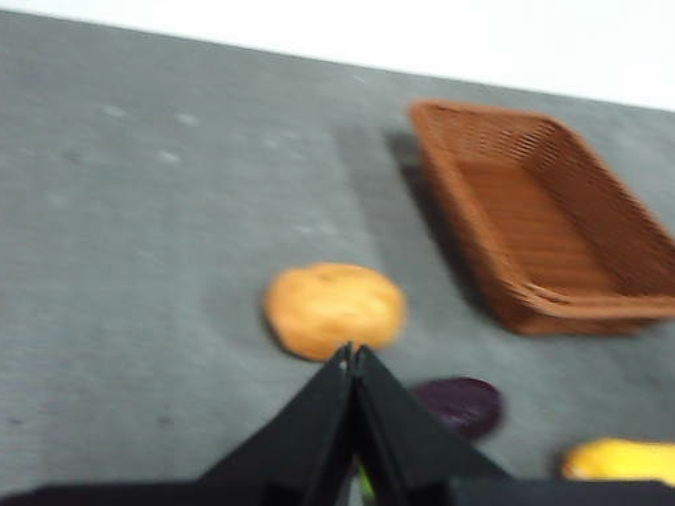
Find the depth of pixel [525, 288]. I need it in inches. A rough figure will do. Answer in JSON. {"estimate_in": 16}
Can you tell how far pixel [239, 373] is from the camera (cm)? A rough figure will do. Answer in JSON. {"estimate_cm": 37}
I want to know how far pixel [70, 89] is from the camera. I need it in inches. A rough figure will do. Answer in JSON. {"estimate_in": 22}
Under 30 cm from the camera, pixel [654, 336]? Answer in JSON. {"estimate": false}
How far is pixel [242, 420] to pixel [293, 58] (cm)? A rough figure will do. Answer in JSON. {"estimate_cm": 52}
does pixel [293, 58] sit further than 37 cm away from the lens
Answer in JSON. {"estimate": true}
